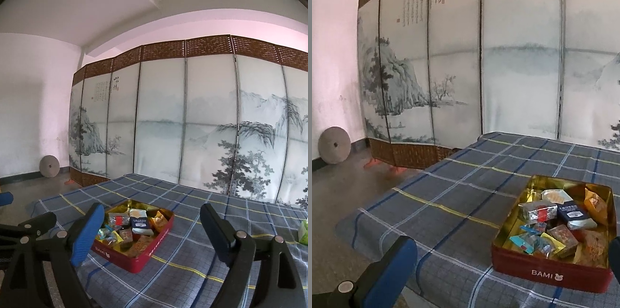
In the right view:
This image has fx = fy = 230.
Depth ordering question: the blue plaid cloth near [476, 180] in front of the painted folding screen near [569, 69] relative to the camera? Yes.
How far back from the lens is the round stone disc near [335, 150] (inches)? 100.2 in.
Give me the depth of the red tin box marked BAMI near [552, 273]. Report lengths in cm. 24.7 cm.
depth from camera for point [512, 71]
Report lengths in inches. 50.2 in.
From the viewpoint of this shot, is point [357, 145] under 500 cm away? Yes.
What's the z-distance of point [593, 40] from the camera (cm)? 96.2 cm.
